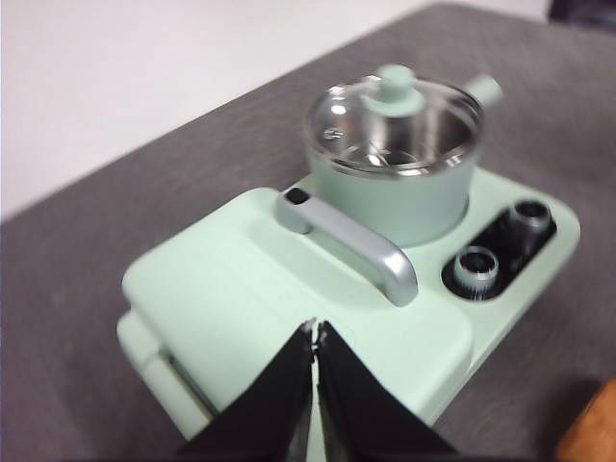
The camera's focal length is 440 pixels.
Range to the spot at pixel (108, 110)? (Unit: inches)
Maybe 24.7 in.
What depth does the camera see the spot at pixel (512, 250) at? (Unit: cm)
The depth is 37.8 cm.
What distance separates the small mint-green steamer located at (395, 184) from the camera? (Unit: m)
The camera is 0.347 m from the small mint-green steamer located at (395, 184).
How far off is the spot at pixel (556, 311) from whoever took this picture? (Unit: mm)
Looks like 399 mm.
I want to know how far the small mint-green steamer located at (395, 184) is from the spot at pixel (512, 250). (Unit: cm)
That's roughly 12.3 cm.
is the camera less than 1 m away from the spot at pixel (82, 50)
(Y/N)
Y
